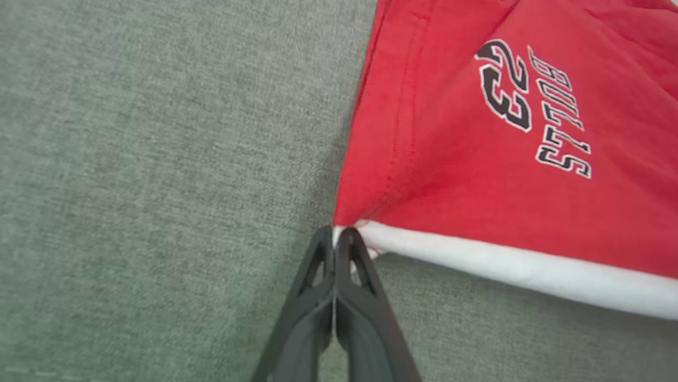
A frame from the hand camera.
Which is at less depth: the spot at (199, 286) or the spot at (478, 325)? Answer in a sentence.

The spot at (199, 286) sits closer.

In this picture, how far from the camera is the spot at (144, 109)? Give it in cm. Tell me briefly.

10.3 centimetres, roughly.

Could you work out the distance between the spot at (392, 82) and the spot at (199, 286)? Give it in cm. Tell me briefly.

~9.4 centimetres

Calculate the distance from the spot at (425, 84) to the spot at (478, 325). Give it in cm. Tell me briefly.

~8.5 centimetres

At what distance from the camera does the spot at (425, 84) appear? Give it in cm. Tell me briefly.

Roughly 14.2 centimetres.

